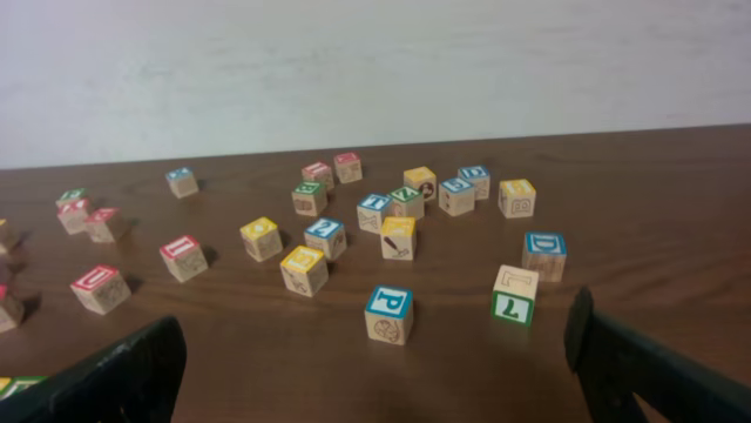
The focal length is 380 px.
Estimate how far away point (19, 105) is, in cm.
62.9
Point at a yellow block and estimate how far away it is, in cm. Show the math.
Pixel: (397, 225)
Endpoints: (383, 226), (414, 226)
Span in the image = 414 − 383 = 31 px
Actual span ≈ 3.1 cm
Depth = focal length × actual span / span in the image = 380 × 3.1 / 31 = 38.0 cm
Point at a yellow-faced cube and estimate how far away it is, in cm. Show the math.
Pixel: (303, 264)
Endpoints: (288, 288), (323, 252)
Span in the image = √((323 − 288)² + (288 − 252)²) = 50 px
Actual span ≈ 4.7 cm
Depth = focal length × actual span / span in the image = 380 × 4.7 / 50 = 35.7 cm
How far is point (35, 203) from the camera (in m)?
0.56
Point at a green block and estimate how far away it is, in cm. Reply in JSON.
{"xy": [512, 309], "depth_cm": 29.3}
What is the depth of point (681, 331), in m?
0.28
